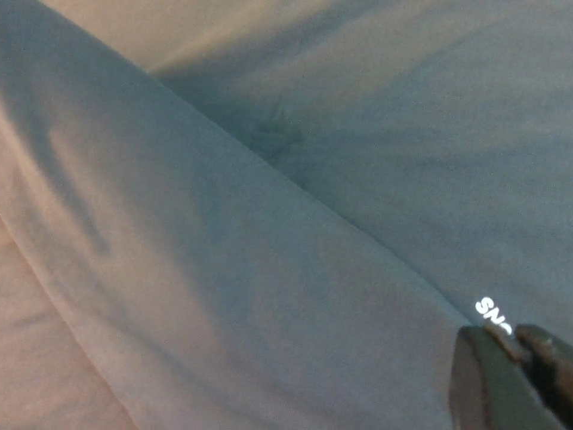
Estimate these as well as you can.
From the camera, how far is the sleeve seen at [174, 238]?
34.7 centimetres.
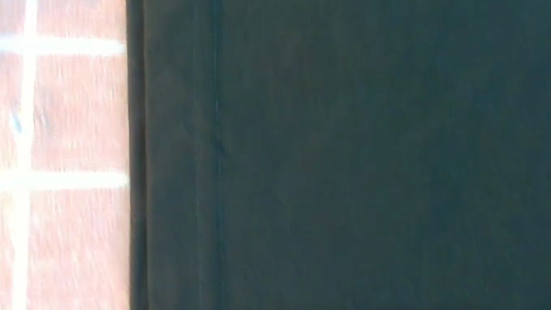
From the camera, how far is pixel [478, 106]?
22.7 centimetres.
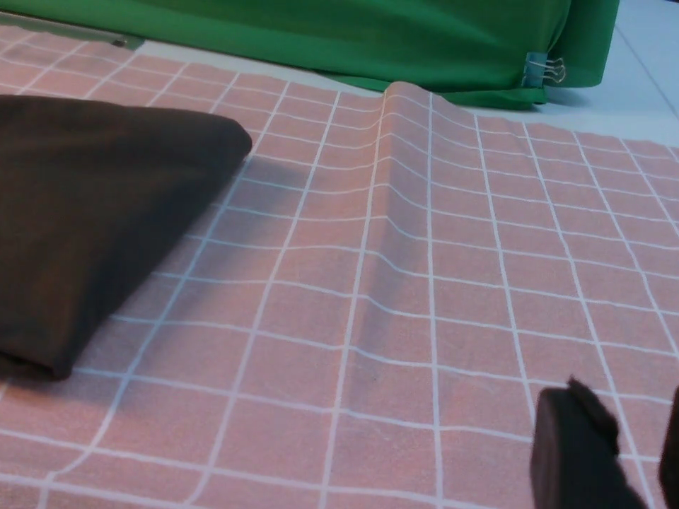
From the camera, how far is the shirt seen at [51, 206]?
36.2 centimetres.
